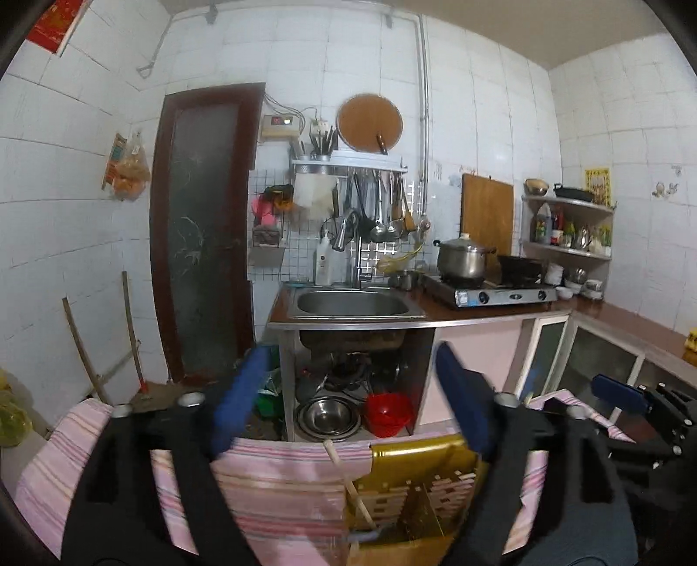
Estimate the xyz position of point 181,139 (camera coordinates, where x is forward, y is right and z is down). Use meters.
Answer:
(1.167, -0.953, -0.788)

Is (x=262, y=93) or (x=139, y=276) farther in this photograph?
(x=139, y=276)

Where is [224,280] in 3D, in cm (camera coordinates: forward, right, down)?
(137.8, -68.2, 1.3)

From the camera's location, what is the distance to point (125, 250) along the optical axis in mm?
1218

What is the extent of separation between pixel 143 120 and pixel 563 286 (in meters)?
3.012

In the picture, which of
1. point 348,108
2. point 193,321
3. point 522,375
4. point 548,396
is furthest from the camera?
point 193,321

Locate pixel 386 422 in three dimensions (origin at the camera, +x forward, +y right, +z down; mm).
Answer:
(1055, 168, 634)

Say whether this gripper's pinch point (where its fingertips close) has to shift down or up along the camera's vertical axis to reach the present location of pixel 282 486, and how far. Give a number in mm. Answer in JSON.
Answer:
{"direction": "down", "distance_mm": 240}

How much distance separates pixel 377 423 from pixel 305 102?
1634 millimetres

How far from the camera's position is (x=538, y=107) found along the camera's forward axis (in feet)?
4.658

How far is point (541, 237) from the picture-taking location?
4.707 ft

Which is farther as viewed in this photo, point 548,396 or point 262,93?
point 262,93

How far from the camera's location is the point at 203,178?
124.4 centimetres

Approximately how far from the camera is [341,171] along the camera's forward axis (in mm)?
1279

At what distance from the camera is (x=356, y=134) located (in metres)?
1.283

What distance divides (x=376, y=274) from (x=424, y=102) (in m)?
1.069

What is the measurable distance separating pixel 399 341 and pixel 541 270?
892 mm

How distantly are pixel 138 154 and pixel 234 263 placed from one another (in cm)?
88.0

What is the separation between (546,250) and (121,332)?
9.477ft

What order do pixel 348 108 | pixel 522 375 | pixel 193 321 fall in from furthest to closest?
pixel 193 321, pixel 348 108, pixel 522 375

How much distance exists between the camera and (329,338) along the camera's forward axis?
0.988m

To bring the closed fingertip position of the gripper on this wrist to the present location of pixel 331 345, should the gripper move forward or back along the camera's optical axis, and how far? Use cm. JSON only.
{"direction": "forward", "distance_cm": 86.6}

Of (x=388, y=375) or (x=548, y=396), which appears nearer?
(x=548, y=396)

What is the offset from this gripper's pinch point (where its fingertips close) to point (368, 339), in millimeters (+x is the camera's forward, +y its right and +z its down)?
(882, 78, 201)

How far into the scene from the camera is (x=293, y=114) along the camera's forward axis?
3.977 feet

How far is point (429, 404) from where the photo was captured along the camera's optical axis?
41.63 inches

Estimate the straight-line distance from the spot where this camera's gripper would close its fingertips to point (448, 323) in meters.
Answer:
0.902
